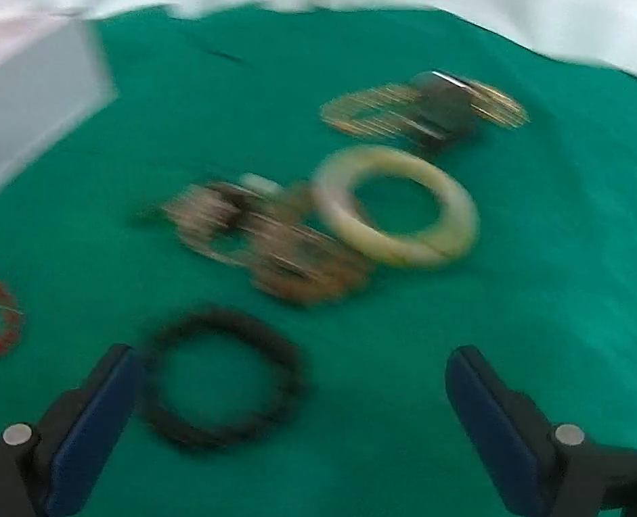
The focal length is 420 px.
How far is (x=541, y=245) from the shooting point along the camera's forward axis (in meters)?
0.19

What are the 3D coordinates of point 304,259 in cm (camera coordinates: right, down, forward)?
(-0.7, 0.0, 19.7)

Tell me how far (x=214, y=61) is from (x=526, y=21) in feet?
1.07

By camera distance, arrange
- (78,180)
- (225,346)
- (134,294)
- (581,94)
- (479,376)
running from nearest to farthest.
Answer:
(479,376) < (225,346) < (134,294) < (78,180) < (581,94)

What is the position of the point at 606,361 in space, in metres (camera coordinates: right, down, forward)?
(0.131, 0.049, 0.151)

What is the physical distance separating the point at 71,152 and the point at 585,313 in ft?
1.21

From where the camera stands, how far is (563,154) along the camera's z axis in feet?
0.75

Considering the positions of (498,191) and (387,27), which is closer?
(498,191)

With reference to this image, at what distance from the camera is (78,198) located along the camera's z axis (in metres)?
0.25

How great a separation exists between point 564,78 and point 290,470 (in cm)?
38.1

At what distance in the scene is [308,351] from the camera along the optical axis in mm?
173

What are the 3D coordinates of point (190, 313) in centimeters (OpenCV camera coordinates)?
(-5.9, 2.6, 18.4)

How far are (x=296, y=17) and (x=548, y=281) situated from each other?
393 millimetres

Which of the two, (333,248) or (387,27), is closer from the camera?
(333,248)

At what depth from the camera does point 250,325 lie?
0.583 feet

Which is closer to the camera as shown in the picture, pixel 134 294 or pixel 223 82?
pixel 134 294

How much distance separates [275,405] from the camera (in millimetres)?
150

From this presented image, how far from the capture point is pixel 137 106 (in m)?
0.32

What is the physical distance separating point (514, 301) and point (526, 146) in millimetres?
122

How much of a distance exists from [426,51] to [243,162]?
21.2 centimetres

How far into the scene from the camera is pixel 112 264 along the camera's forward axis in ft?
0.69

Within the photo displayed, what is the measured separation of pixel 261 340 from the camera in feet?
0.57

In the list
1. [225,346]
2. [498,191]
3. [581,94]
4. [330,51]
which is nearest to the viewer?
[225,346]
